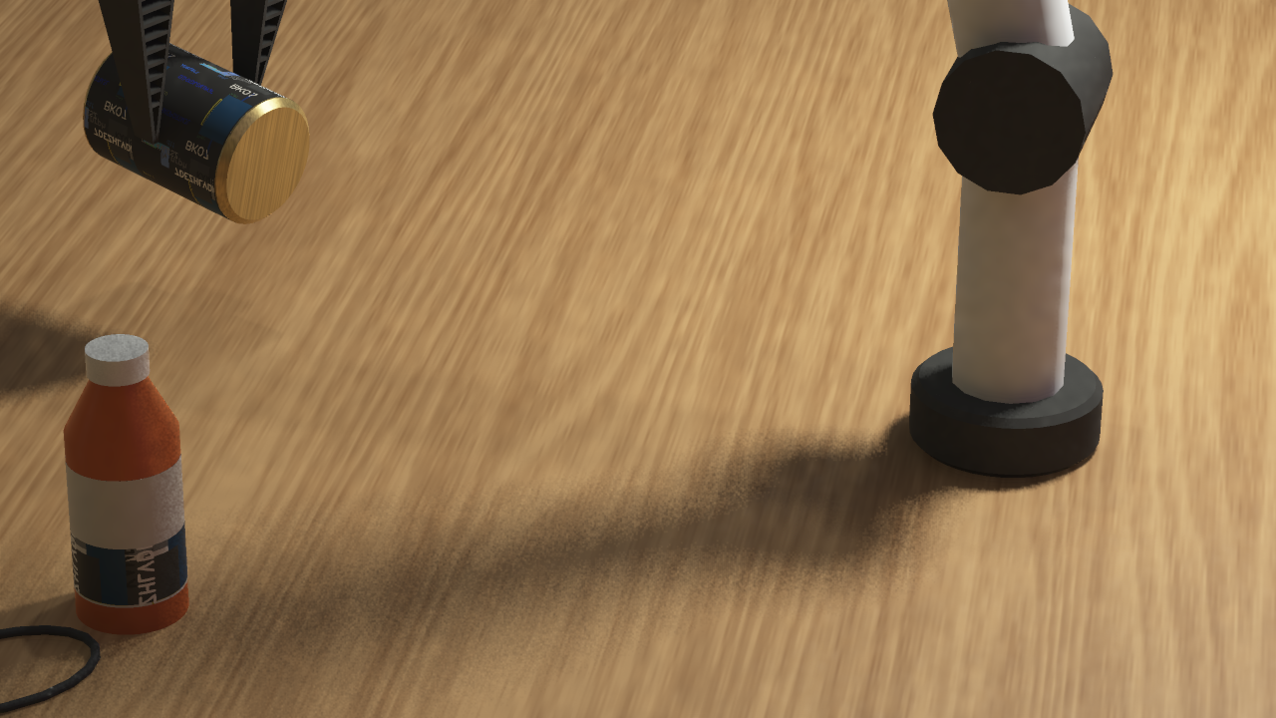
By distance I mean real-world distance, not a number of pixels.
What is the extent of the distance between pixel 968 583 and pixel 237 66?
1.723 feet

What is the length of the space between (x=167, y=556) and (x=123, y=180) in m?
0.559

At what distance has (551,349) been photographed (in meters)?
2.018

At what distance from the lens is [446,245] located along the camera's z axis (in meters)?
2.146

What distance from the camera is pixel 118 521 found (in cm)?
170.0

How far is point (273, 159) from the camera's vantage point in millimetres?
1960

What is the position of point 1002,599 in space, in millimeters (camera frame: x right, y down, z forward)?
(180, 119, 1765)

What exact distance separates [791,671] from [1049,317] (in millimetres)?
277

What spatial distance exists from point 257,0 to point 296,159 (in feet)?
0.294

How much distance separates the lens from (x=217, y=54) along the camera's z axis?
2430mm

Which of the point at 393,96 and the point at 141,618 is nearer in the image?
the point at 141,618

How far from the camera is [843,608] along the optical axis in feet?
5.761

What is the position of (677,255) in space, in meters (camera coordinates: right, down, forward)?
(0.023, -0.062, 2.135)

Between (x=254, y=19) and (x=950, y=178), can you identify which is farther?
(x=950, y=178)

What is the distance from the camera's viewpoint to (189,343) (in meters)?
2.021

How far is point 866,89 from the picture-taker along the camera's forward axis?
7.814ft
